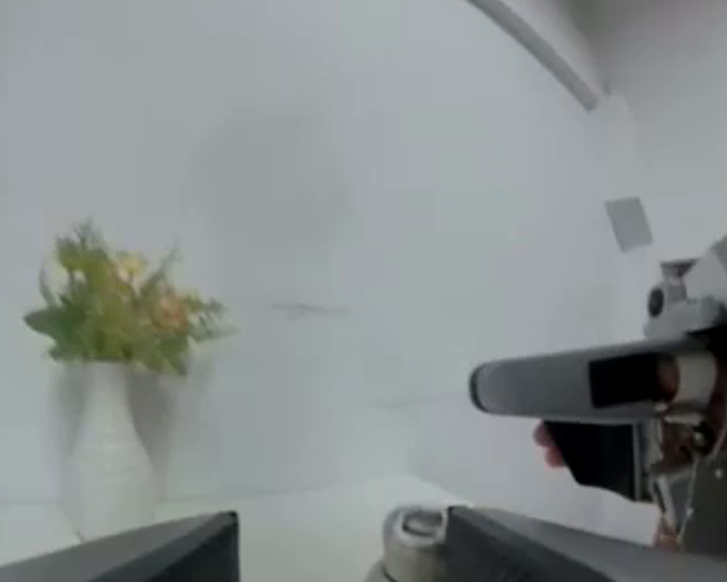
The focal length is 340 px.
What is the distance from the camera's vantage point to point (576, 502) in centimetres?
93.9

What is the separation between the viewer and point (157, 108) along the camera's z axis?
0.429 m

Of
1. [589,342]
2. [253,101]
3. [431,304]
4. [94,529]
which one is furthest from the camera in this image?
[589,342]

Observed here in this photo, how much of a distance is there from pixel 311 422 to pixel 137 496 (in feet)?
0.910

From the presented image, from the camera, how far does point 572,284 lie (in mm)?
972

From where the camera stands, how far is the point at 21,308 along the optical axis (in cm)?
30.6

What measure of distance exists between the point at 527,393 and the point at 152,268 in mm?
451

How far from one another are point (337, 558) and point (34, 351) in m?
0.459

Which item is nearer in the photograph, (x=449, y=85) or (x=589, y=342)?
(x=449, y=85)

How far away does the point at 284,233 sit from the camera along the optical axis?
1.684 feet

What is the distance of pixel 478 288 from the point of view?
73.0 cm

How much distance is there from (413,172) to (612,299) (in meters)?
1.001

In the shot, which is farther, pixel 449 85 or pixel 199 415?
pixel 449 85

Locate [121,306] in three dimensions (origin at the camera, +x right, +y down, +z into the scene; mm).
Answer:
(-244, 8, 293)

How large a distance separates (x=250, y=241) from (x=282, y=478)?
0.368 meters

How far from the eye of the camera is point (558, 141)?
1.056 metres

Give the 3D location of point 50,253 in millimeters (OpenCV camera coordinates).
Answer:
(-398, -67, 336)

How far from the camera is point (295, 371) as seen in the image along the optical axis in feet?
1.622

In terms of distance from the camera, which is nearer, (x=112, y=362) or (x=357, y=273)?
(x=112, y=362)

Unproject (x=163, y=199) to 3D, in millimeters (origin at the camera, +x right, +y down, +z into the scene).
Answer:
(-272, -136, 424)

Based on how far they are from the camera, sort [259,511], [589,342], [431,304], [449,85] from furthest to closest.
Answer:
[589,342]
[449,85]
[431,304]
[259,511]

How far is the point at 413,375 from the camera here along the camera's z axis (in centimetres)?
60.9

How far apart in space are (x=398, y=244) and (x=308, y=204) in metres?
0.181
